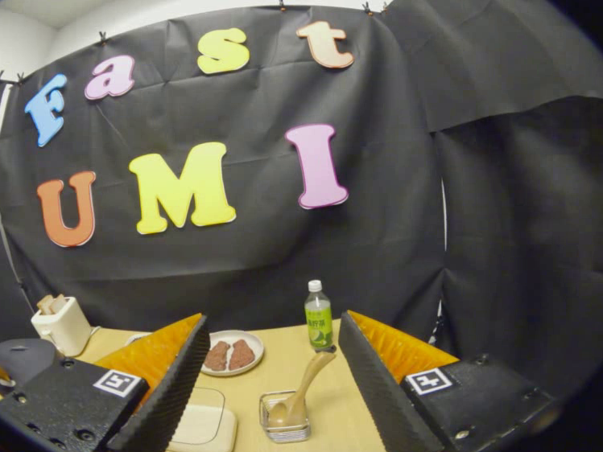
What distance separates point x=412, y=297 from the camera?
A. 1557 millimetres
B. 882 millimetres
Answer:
B
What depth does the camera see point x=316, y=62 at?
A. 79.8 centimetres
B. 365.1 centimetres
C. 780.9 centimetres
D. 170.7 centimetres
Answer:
A
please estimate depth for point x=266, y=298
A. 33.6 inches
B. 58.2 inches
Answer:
A
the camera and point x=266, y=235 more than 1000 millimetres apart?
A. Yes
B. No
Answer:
B
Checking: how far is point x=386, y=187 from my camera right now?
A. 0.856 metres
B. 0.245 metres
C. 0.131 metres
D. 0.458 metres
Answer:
A
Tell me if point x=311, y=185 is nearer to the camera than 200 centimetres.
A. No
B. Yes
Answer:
B
